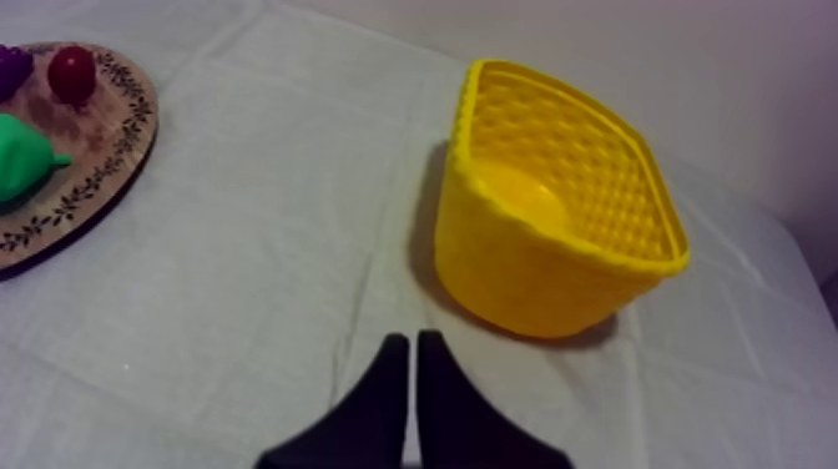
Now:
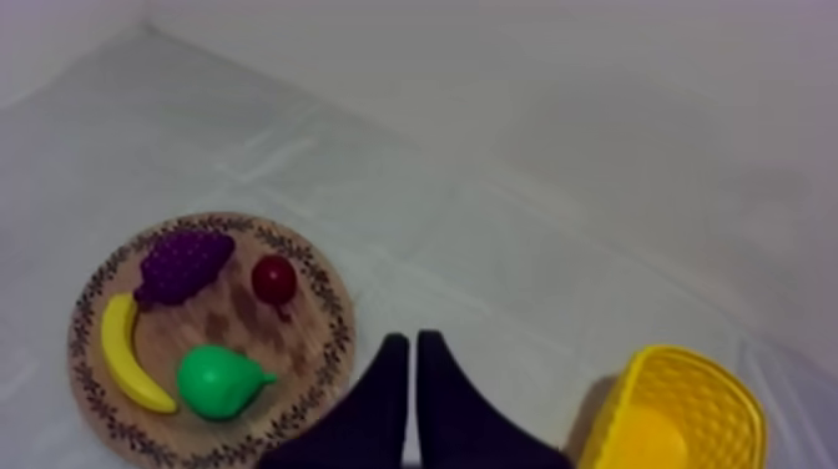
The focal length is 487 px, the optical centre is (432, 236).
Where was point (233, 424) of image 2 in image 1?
[19, 212]
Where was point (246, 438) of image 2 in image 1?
[31, 220]
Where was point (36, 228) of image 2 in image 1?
out of view
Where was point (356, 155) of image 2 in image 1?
out of view
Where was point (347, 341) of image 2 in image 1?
[148, 114]
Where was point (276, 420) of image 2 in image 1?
[66, 196]
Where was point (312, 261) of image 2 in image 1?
[113, 62]
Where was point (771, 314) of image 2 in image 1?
[614, 102]
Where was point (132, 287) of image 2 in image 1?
out of view
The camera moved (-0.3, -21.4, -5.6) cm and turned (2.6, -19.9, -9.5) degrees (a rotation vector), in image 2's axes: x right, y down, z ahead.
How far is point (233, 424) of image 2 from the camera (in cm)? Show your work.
In image 1: (19, 212)
Lens distortion: too large to triangulate
Estimated depth ≈ 38.9 cm
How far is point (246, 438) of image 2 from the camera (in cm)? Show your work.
In image 1: (31, 220)
Lens distortion: too large to triangulate
Estimated depth ≈ 38.2 cm
